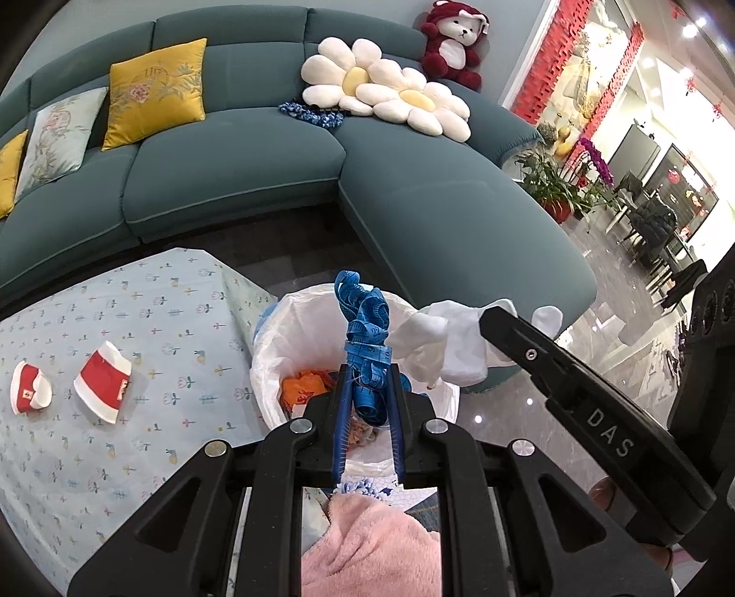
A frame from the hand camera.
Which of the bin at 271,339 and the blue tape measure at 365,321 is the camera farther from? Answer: the bin
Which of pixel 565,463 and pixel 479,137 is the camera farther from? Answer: pixel 479,137
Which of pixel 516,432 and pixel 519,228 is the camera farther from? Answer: pixel 516,432
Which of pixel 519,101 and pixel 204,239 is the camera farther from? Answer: pixel 519,101
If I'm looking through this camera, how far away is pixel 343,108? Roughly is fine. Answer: roughly 99cm
